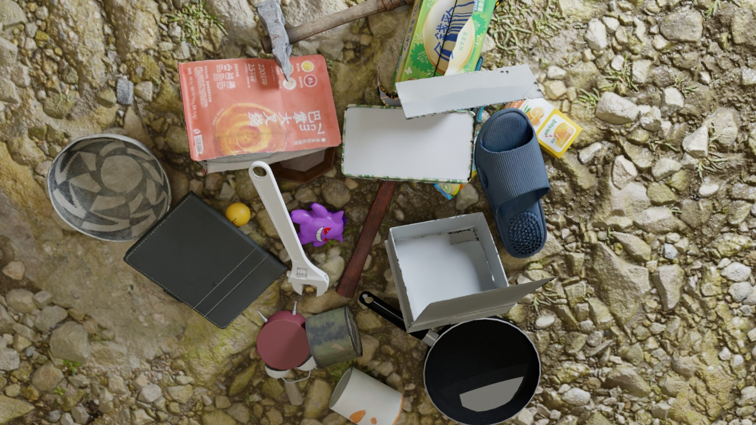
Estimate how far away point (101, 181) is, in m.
0.82
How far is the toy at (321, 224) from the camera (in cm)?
89.5
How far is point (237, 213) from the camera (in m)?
0.88
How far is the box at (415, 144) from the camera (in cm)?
84.4
